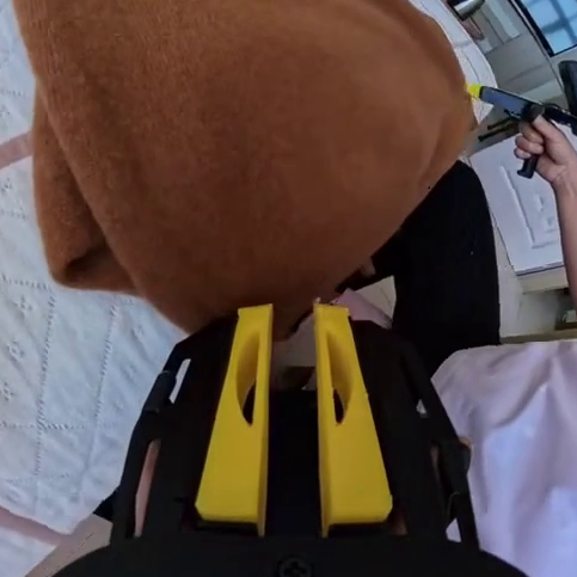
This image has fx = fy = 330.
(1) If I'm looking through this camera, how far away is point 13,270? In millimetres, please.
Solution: about 117 millimetres
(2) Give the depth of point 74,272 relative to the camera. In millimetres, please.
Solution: about 122 millimetres
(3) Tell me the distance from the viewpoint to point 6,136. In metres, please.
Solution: about 0.117 metres
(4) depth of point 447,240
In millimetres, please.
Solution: about 530 millimetres
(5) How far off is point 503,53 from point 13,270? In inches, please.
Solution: about 166.1 inches
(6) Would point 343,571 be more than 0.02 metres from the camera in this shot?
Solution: yes
